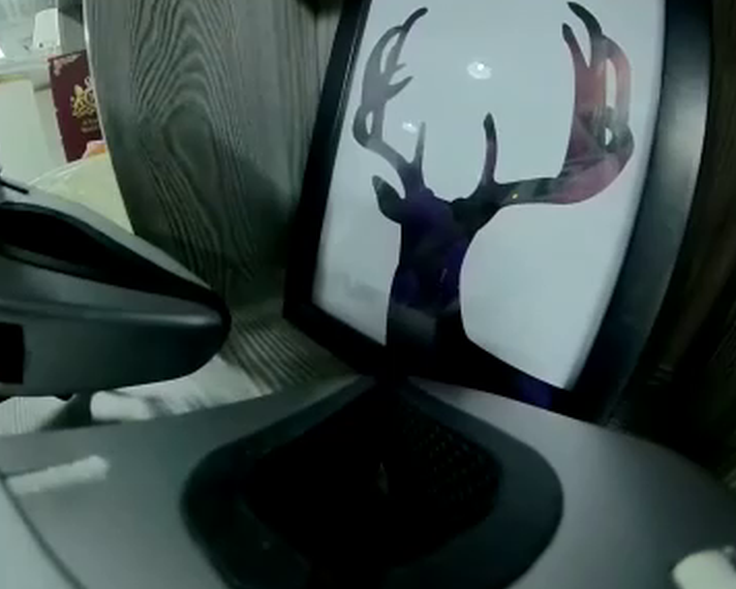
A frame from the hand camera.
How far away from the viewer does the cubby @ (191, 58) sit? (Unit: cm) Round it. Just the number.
11
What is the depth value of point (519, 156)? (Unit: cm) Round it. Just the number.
9
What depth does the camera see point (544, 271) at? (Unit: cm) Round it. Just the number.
9
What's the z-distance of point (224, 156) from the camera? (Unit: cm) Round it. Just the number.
15
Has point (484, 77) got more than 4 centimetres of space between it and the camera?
yes
